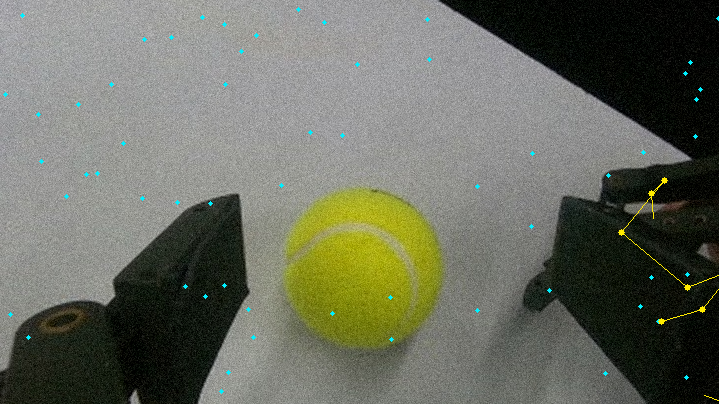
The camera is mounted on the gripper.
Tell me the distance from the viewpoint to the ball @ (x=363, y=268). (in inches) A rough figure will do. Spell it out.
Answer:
Six inches.
